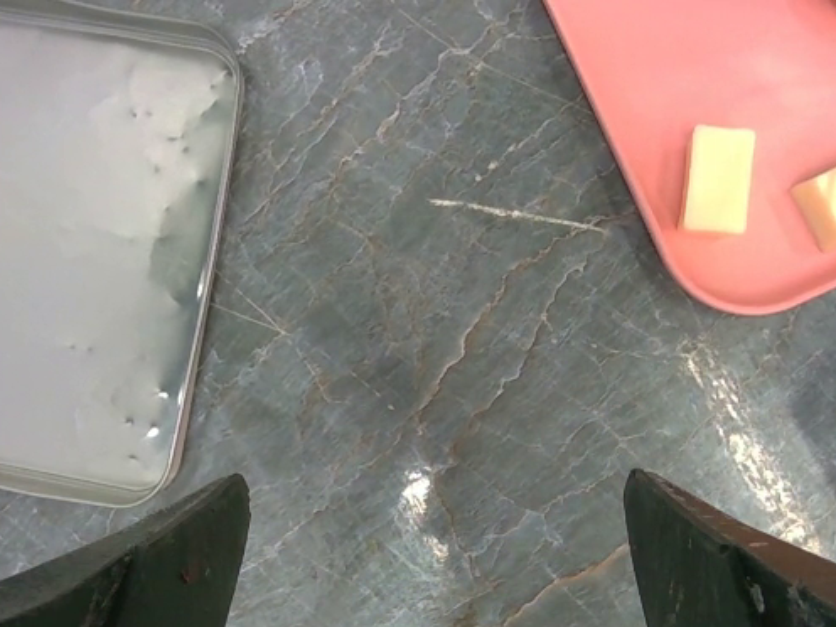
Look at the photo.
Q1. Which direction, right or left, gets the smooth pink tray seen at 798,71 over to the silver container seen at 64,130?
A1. left

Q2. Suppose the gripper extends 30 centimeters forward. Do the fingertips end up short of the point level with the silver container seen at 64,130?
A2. no

